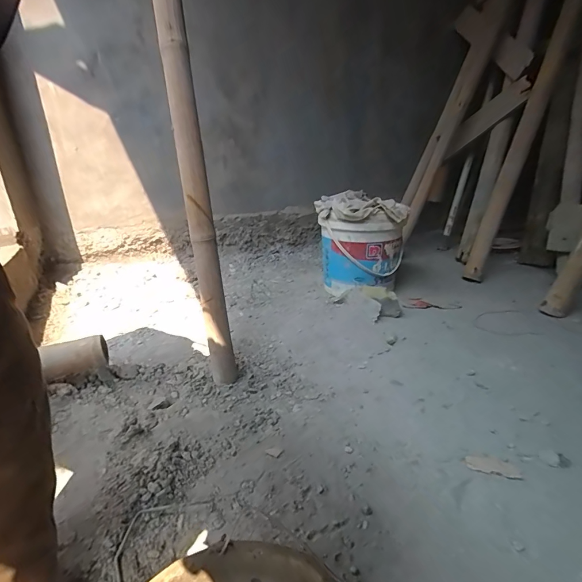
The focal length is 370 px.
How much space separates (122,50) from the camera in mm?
1333

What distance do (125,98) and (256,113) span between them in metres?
0.56

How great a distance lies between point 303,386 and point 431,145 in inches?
62.17

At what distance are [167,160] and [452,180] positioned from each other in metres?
1.40

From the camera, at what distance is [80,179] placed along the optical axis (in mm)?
1430

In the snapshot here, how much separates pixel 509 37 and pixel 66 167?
75.94 inches

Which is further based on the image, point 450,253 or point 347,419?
point 450,253

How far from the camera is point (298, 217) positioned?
5.979 ft

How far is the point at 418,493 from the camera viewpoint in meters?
0.56

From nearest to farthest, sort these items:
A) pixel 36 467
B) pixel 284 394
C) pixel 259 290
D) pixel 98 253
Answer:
1. pixel 36 467
2. pixel 284 394
3. pixel 259 290
4. pixel 98 253

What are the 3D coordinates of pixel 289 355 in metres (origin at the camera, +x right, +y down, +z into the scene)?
(-0.004, 0.170, 0.968)

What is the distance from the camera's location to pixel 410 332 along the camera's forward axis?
1.03 m

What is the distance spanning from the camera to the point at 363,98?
1.77 metres

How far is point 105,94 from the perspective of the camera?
53.93 inches

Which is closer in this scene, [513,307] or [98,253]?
[513,307]

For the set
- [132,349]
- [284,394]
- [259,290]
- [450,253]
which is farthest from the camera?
[450,253]

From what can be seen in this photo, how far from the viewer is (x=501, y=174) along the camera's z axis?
1.51m

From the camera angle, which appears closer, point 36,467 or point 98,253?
point 36,467

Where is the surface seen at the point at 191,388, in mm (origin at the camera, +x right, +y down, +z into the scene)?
(-223, 220, 829)

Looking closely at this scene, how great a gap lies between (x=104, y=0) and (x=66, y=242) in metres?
0.87

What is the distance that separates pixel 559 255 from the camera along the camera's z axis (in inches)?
48.81

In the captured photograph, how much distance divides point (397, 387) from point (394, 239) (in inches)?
20.41

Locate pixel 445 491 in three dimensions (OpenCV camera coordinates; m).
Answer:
(0.235, 0.306, 0.561)
